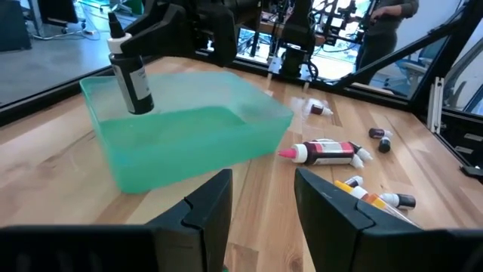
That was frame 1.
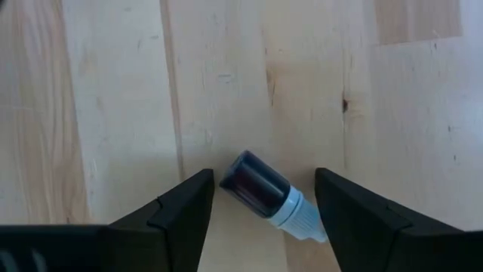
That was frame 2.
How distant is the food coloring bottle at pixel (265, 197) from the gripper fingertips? That's about 2 cm.
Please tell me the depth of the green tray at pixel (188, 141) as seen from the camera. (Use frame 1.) 27 cm, roughly.
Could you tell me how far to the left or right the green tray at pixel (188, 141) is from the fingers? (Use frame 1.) 7 cm to the left or so.
